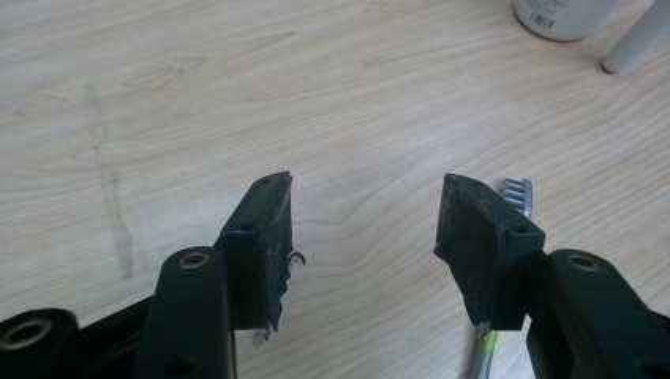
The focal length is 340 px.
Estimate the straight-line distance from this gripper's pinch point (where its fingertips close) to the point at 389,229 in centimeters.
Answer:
9.5

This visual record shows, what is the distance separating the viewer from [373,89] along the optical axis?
0.250 metres

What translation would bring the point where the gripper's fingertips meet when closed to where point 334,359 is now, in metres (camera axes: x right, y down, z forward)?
(-0.010, 0.078, 0.059)

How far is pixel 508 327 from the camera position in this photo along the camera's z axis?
8.1 cm

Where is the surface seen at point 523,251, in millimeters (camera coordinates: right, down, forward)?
(41, 14, 75)

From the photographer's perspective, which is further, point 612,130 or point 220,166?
point 612,130

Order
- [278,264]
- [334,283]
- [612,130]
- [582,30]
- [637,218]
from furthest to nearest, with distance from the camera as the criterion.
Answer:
[582,30], [612,130], [637,218], [334,283], [278,264]

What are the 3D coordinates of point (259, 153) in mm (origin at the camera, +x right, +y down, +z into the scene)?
(-49, -23, 224)

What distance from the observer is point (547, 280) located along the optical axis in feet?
0.229

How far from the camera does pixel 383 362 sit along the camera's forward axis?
0.566 feet

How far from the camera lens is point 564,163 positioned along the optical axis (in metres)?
0.228

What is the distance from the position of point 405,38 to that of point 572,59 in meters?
0.134

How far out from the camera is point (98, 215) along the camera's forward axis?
0.203 meters

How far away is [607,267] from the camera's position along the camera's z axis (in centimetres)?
6.8

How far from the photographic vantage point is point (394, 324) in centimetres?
18.1

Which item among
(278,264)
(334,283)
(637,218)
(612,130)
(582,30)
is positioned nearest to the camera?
(278,264)

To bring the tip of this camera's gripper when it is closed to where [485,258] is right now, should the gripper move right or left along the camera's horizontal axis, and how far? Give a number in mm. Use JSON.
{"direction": "right", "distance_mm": 26}

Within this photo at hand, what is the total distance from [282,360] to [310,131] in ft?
0.459

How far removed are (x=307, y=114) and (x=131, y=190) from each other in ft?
0.400

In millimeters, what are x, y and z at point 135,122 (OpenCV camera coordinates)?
(-136, -46, 232)

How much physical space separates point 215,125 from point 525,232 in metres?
0.208

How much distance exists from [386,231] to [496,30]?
20.3 cm

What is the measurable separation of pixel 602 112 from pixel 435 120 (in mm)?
125

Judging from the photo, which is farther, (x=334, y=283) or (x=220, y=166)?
(x=220, y=166)

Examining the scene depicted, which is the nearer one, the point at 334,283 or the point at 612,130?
the point at 334,283

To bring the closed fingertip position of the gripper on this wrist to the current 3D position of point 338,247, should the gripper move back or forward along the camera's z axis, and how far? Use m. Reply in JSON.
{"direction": "forward", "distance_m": 0.085}

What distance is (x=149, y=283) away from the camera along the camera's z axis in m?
0.187
